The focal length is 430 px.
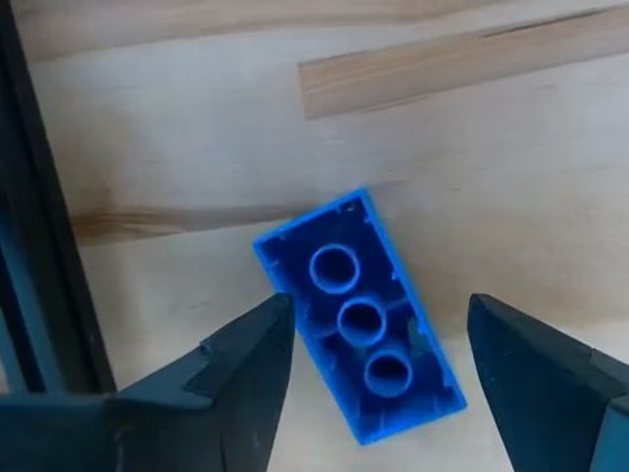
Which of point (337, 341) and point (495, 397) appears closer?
point (495, 397)

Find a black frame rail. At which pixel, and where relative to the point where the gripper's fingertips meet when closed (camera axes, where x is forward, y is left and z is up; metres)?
(25,197), offset (0.023, 0.104, 0.031)

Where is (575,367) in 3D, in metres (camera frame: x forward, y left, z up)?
(0.064, -0.042, -0.021)

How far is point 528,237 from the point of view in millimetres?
119

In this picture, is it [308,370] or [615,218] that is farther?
[308,370]

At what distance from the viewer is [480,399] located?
0.435 ft

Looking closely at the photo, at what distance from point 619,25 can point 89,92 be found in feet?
0.498

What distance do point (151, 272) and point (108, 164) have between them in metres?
0.037

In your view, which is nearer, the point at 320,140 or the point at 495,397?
the point at 495,397

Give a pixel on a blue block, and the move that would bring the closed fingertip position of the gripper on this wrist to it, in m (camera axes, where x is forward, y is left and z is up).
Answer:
(358, 315), offset (0.007, 0.007, -0.002)

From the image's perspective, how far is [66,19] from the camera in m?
0.132

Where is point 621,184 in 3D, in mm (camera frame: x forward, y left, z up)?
(111, -86, 15)

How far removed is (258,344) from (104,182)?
0.309 feet

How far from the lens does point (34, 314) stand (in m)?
0.132

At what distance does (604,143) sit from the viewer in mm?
110

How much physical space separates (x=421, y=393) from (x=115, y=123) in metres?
0.122

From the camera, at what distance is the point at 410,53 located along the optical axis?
11.5 centimetres

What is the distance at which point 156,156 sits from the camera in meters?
0.137

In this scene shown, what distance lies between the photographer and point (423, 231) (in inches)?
4.93
